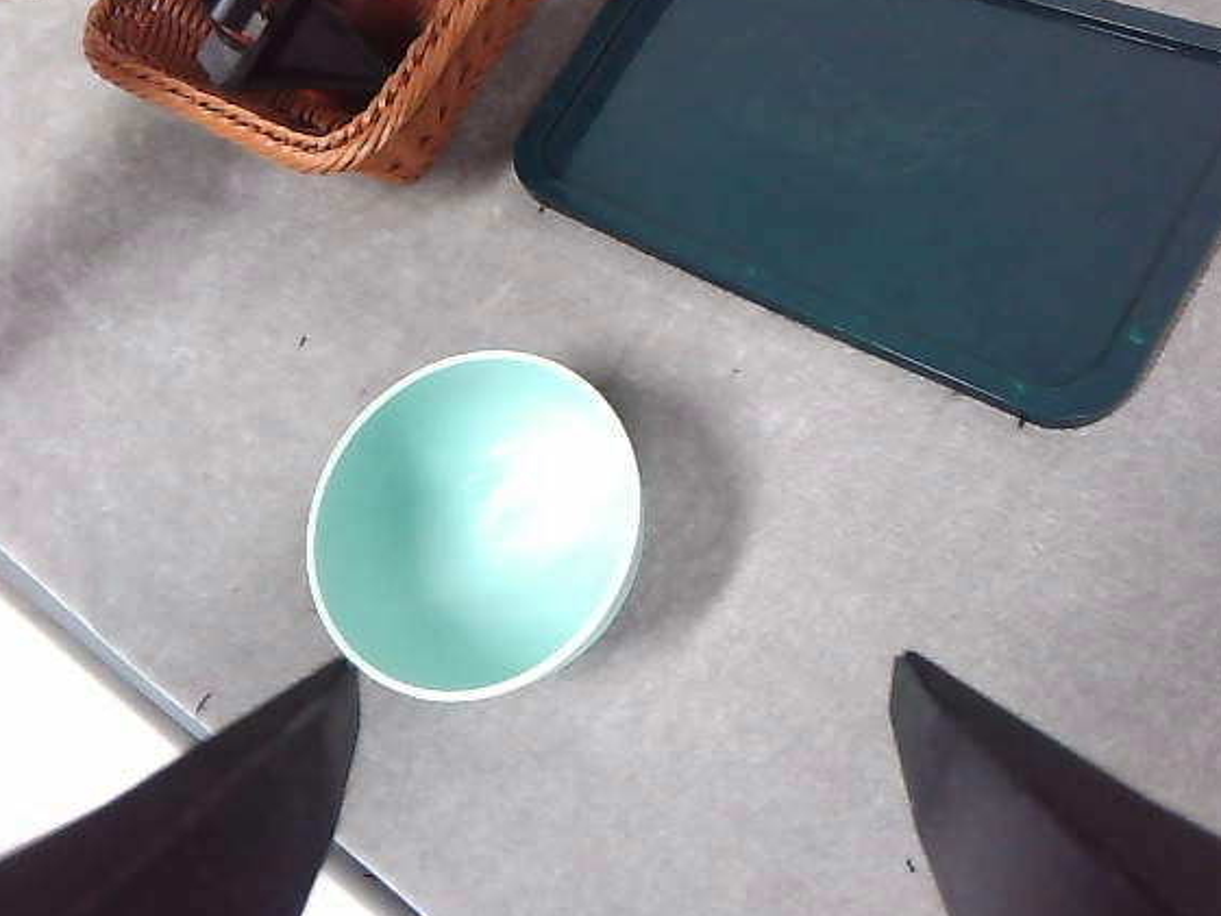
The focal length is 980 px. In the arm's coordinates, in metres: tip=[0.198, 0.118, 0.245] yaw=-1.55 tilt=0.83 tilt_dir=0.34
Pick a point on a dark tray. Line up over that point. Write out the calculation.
Dark tray: at (913, 151)
Where the gripper would land: (840, 802)
Error right in the image ≈ 0.047 m
Error up in the image ≈ 0.236 m
Image right, in the arm's axes = (cos(yaw), sin(yaw)) = (cos(-1.55), sin(-1.55)) = (0.021, -1.000)
Image up, in the arm's axes = (-sin(yaw), cos(yaw)) = (1.000, 0.021)
Move = error right · image right + error up · image up = 0.047 · (0.021, -1.000) + 0.236 · (1.000, 0.021) = (0.237, -0.042) m
Target = tip + move = (0.198, 0.118) + (0.237, -0.042) = (0.435, 0.076) m
Distance to move = √(0.237² + (-0.042)²) = 0.241 m
Already lined up (within 0.02 m)? 0.241 ≥ 0.02, so no
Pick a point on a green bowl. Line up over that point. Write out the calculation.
Green bowl: at (479, 527)
Where the gripper would land: (840, 802)
Error right in the image ≈ -0.132 m
Error up in the image ≈ 0.103 m
Image right, in the arm's axes = (cos(yaw), sin(yaw)) = (cos(-1.55), sin(-1.55)) = (0.021, -1.000)
Image up, in the arm's axes = (-sin(yaw), cos(yaw)) = (1.000, 0.021)
Move = error right · image right + error up · image up = -0.132 · (0.021, -1.000) + 0.103 · (1.000, 0.021) = (0.100, 0.134) m
Target = tip + move = (0.198, 0.118) + (0.100, 0.134) = (0.298, 0.252) m
Distance to move = √(0.100² + 0.134²) = 0.167 m
Already lined up (within 0.02 m)? 0.167 ≥ 0.02, so no
